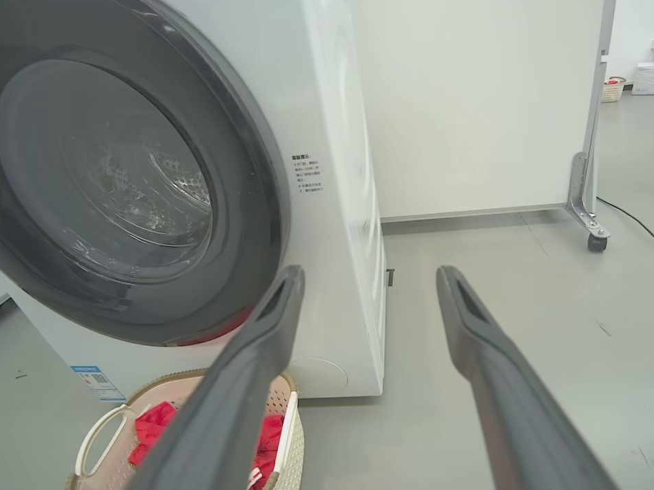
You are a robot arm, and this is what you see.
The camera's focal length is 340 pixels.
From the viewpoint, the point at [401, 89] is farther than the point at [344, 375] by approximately 30.9 centimetres.
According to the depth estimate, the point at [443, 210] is 101.5 centimetres from the camera.
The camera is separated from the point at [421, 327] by 73.7 centimetres.
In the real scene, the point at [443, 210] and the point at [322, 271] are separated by 68.2 centimetres, point to point.
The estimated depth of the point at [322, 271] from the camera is 45.5 centimetres.
